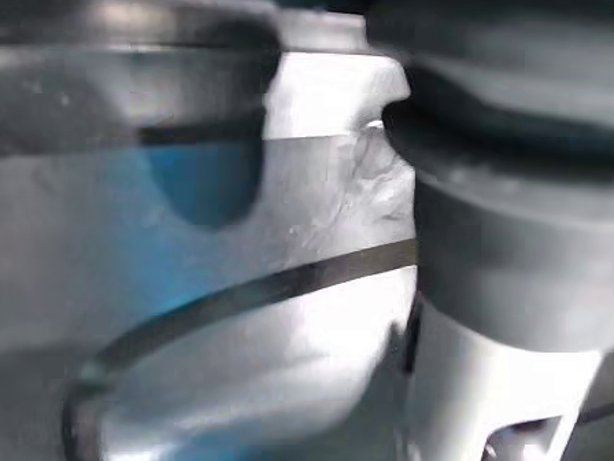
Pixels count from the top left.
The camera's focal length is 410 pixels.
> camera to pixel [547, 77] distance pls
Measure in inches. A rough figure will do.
It's 3 in away.
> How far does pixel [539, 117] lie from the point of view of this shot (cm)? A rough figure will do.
8 cm.
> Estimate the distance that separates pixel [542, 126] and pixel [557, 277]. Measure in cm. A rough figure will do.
Roughly 4 cm.
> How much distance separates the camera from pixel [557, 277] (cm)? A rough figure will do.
Approximately 9 cm.
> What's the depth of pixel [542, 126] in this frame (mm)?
I'd say 81 mm.
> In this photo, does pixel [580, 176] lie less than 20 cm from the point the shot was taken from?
yes
